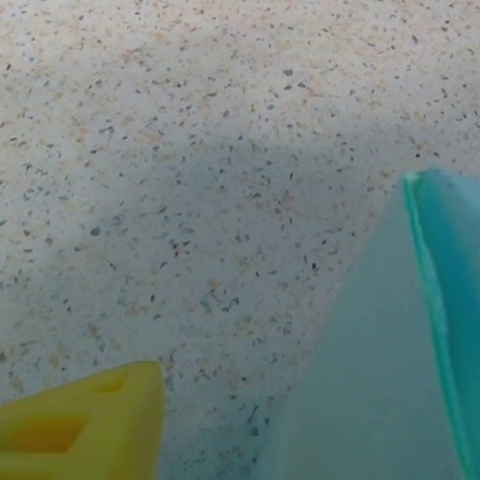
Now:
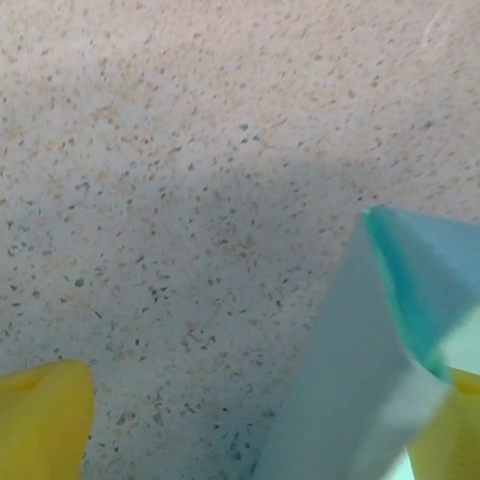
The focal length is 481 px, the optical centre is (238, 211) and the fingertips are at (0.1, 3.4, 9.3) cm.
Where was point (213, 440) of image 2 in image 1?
[228, 411]
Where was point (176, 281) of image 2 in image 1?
[200, 235]
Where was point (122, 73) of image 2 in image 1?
[158, 13]
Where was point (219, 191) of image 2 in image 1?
[256, 141]
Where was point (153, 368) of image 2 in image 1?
[167, 327]
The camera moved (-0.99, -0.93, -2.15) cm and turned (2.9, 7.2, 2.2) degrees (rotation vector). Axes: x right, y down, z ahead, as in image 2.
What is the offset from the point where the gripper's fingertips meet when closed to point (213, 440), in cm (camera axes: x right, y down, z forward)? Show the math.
Same point in image 1: (228, 411)
Lens distortion: small
Without the rotation = (228, 411) rotated by (-2.9, -7.2, -2.2) degrees = (175, 444)
Parallax in x = 175 − 213 = -38 px
Pixels from centre = 175 − 238 = -63 px
Depth = (focal length × move right − pixels from centre × move ahead) ÷ parallax = (481 × (-0.99) − (-63) × (-2.15)) ÷ (-38) = (-476.19 − 135.45) ÷ (-38) = -611.64 ÷ (-38) = 16.1 cm
Right of the camera = (x − centre x) × depth ÷ focal length = (213 − 238) × 16.1 ÷ 481 = -0.8 cm
Down from the camera = (y − centre y) × depth ÷ focal length = (440 − 211) × 16.1 ÷ 481 = 7.7 cm
From the fingertips = (right, down, depth) − fingertips = (-0.8, 7.7, 16.1) − (0.1, 3.4, 9.3) = (-0.9, 4.3, 6.8) cm
Would the fingertips close on that exact spot? no
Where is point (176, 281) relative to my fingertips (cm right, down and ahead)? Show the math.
Same point in image 1: (200, 235)
Lens distortion: small
Without the rotation = (200, 235) rotated by (-2.9, -7.2, -2.2) degrees = (139, 263)
Parallax in x = 139 − 176 = -37 px
Pixels from centre = 139 − 238 = -99 px
Depth = (focal length × move right − pixels from centre × move ahead) ÷ parallax = (481 × (-0.99) − (-99) × (-2.15)) ÷ (-37) = (-476.19 − 212.85) ÷ (-37) = -689.04 ÷ (-37) = 18.6 cm
Right of the camera = (x − centre x) × depth ÷ focal length = (176 − 238) × 18.6 ÷ 481 = -2.4 cm
Down from the camera = (y − centre y) × depth ÷ focal length = (281 − 211) × 18.6 ÷ 481 = 2.7 cm
From the fingertips = (right, down, depth) − fingertips = (-2.4, 2.7, 18.6) − (0.1, 3.4, 9.3) = (-2.5, -0.7, 9.3) cm
Would the fingertips close on that exact spot? no
